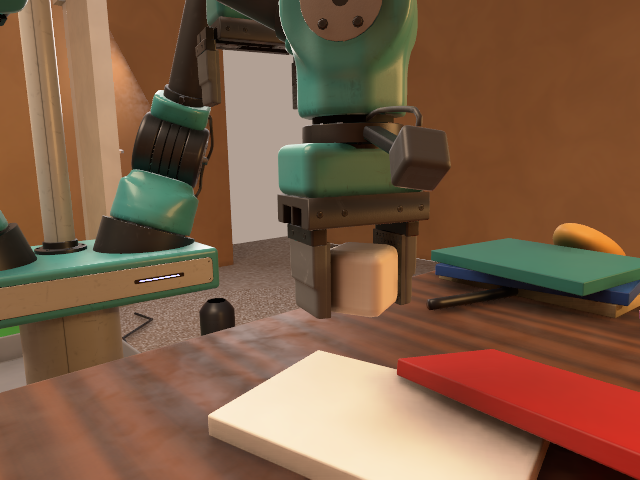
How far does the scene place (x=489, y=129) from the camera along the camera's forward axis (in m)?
4.028

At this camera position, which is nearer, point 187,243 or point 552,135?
point 187,243

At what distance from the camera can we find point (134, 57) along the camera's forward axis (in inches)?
150.02

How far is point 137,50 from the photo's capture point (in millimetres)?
3820

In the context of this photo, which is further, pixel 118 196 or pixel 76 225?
pixel 76 225

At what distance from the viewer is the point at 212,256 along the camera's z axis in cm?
91.4

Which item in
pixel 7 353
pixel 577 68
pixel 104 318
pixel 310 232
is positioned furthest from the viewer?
pixel 577 68

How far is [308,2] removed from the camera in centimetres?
28.9

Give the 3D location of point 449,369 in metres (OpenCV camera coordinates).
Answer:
(0.107, 0.107, 0.399)

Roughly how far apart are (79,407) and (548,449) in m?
0.379

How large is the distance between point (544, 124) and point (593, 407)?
150.43 inches

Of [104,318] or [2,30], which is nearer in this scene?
[104,318]

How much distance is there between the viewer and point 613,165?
337.6 cm

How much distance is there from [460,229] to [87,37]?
3.248 metres

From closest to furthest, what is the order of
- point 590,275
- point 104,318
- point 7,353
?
point 590,275, point 104,318, point 7,353

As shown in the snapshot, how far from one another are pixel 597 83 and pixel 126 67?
348.4cm

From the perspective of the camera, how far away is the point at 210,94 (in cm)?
48.9

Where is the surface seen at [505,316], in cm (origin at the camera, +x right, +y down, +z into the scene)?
(24.3, 10.0, 63.3)

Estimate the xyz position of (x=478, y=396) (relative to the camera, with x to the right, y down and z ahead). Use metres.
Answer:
(0.114, 0.113, 0.349)

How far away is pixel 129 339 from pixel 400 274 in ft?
8.845

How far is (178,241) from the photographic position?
920 mm

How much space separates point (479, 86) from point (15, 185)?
3635mm

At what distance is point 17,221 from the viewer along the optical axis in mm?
3407
